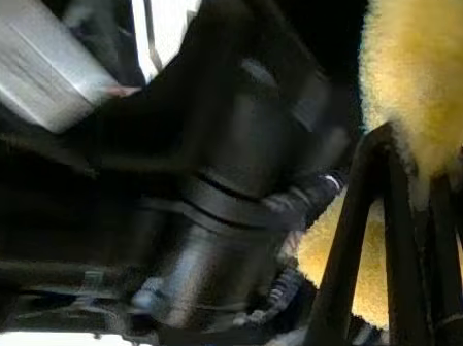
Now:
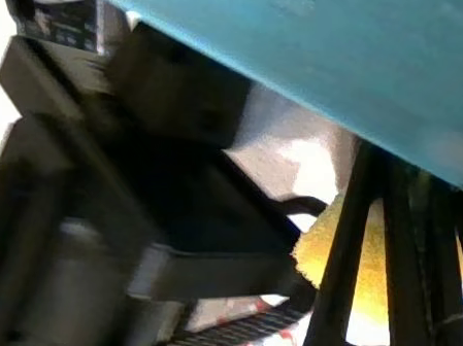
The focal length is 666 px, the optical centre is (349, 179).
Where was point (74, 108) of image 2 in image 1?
out of view
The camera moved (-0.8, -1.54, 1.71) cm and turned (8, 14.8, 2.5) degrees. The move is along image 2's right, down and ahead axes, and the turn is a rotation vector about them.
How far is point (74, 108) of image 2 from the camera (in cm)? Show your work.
Same point in image 1: out of view, so can't triangulate
Estimated depth ≈ 18.8 cm
